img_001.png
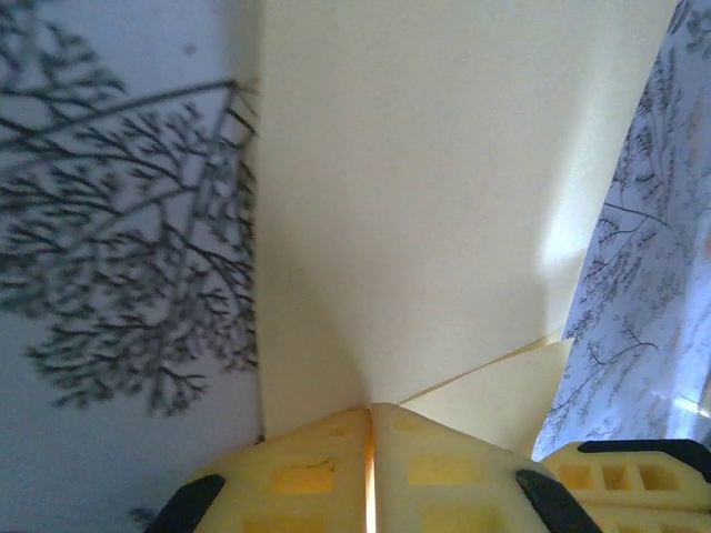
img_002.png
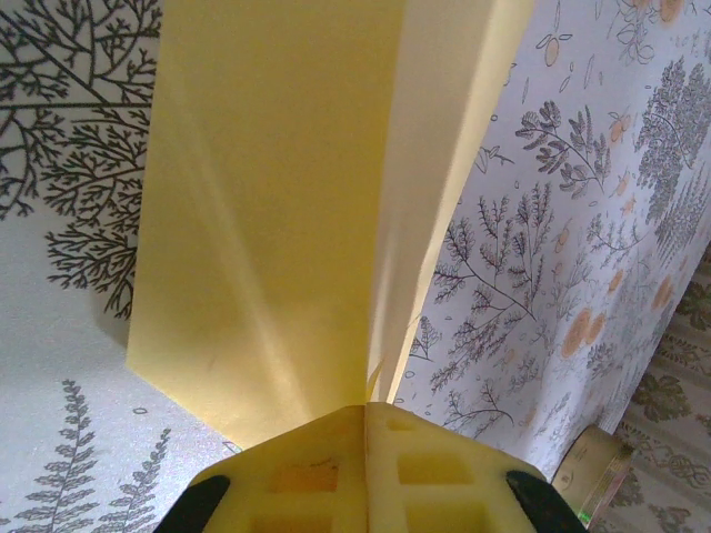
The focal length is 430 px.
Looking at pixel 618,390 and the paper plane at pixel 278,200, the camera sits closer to the paper plane at pixel 278,200.
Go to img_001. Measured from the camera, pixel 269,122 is 6.1 cm away.
